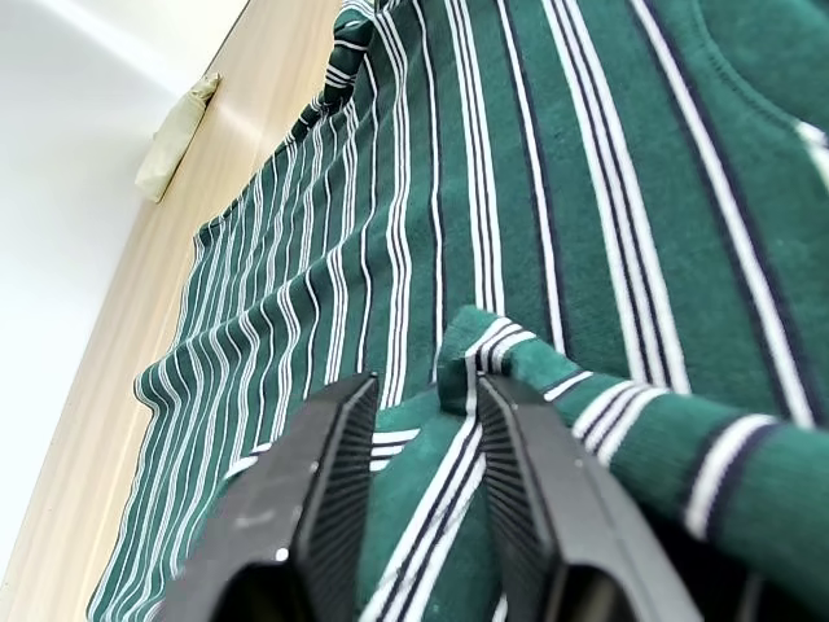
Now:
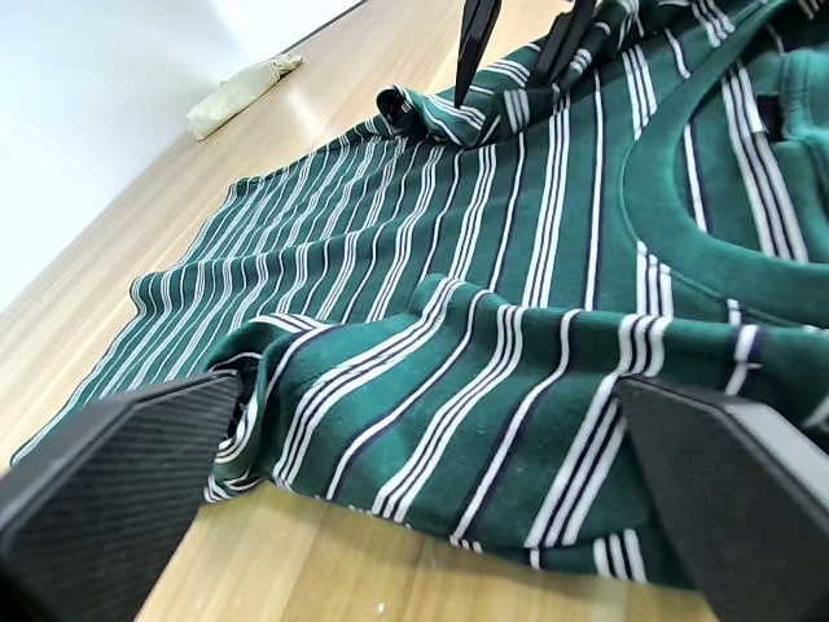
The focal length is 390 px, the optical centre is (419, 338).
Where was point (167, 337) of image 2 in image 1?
[184, 438]
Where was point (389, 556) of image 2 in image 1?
out of view
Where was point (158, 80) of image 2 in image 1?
[96, 159]
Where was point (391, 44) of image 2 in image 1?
[299, 13]
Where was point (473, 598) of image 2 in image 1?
out of view
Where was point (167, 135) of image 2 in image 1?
[127, 210]
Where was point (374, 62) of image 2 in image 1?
[289, 42]
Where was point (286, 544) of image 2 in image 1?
out of view
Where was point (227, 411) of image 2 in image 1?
on the gripper
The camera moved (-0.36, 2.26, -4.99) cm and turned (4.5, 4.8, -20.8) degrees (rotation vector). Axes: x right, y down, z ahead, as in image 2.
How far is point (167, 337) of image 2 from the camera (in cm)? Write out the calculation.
Same point in image 1: (184, 438)
Lens distortion: small
Corrected for the turn = (184, 438) rotated by (-4.5, -4.8, 20.8) degrees = (105, 374)
Parallax in x = 105 - 167 = -62 px
Pixels from centre = 105 - 419 = -314 px
Depth = (focal length · move right - pixels from centre · move ahead) / parallax = (390 · (-0.36) - (-314) · (-4.99)) / (-62) = (-140.4 - 1566.86) / (-62) = -1707.26 / (-62) = 27.5 cm
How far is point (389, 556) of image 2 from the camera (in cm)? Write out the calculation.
Same point in image 1: out of view, so can't triangulate
Depth ≈ 12.1 cm
